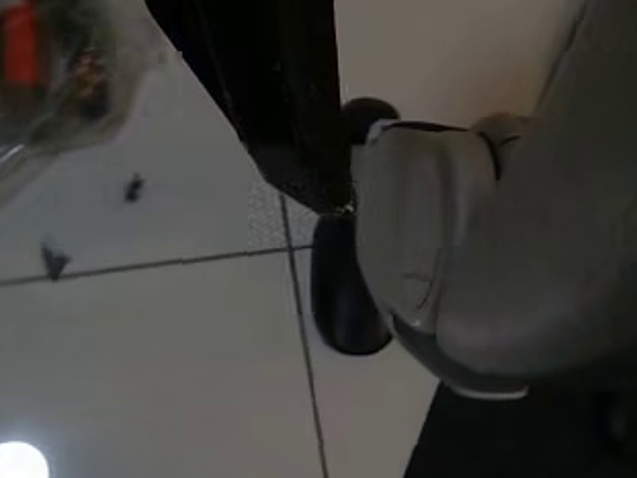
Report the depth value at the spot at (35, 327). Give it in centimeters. 55.6cm
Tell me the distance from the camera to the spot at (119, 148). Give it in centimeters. 57.8cm
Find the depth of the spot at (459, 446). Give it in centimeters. 58.1cm
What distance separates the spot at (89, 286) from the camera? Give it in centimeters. 56.6cm
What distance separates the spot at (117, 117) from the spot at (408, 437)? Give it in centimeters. 30.6cm
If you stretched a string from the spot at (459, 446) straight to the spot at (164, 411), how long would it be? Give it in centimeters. 21.2cm
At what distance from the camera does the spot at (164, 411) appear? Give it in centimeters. 56.6cm
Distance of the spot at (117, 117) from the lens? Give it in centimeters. 57.9cm
